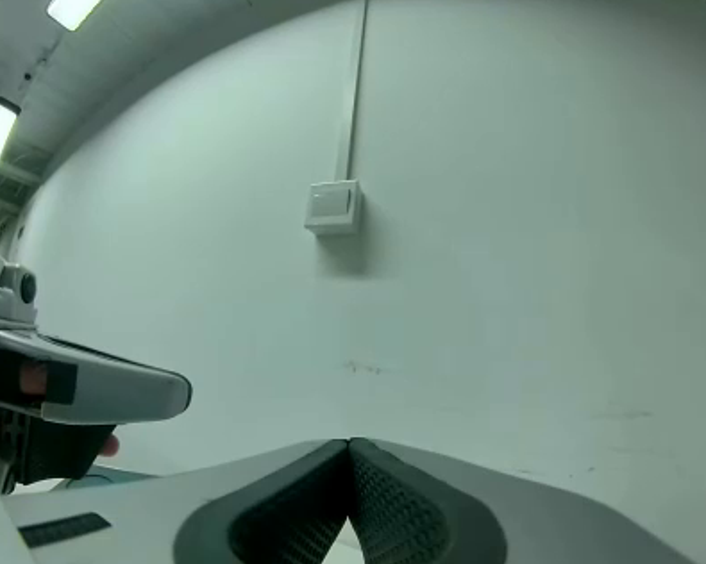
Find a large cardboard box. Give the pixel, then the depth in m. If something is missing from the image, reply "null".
null
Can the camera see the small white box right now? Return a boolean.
True
